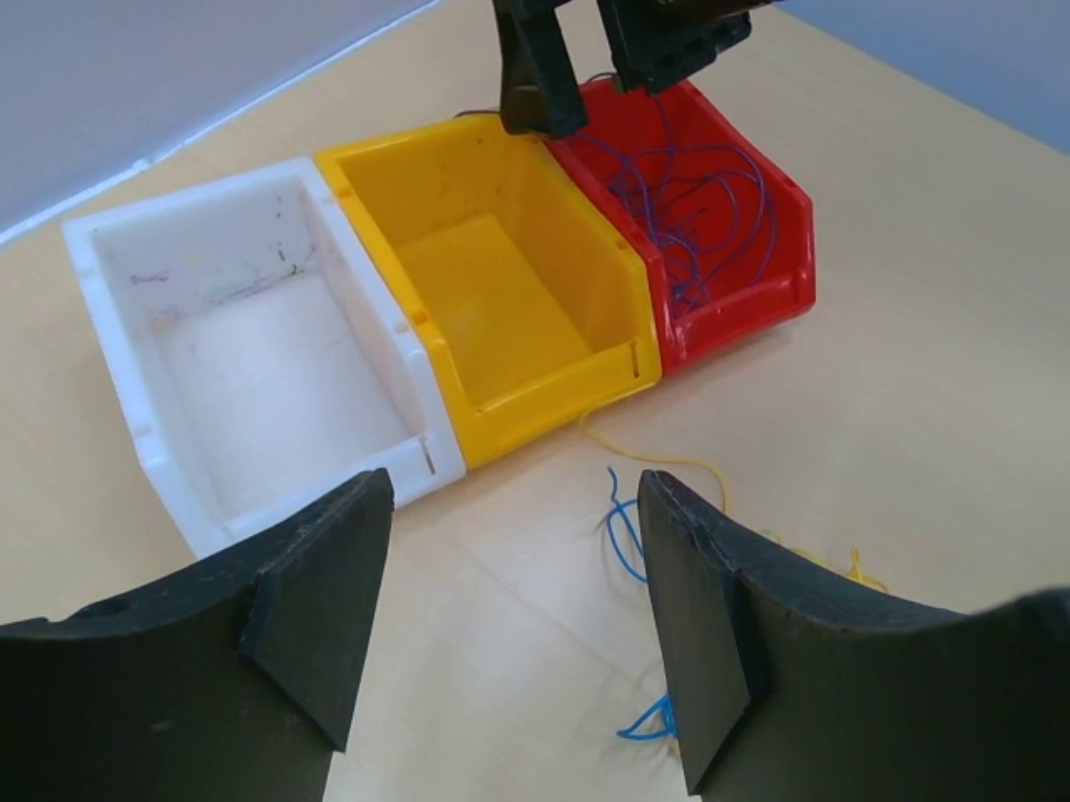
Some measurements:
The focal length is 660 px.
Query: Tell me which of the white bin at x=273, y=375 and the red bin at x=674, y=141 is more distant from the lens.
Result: The red bin.
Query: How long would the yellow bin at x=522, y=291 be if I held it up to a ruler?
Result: 181 millimeters.
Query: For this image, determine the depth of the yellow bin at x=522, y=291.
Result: 410 millimeters.
